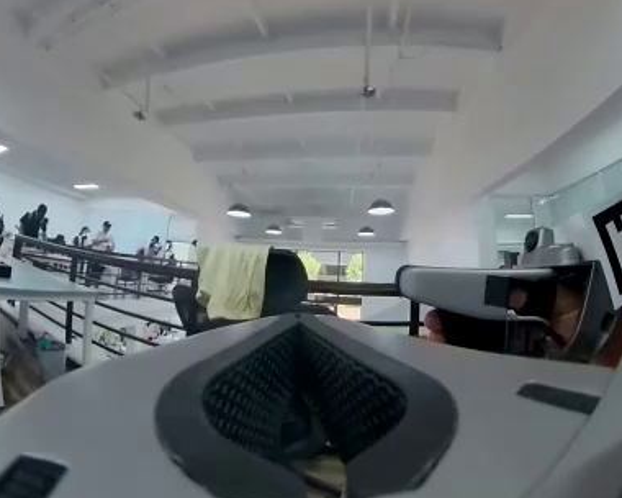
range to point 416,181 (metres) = 6.05
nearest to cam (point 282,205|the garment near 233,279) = garment near 233,279
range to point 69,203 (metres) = 4.27
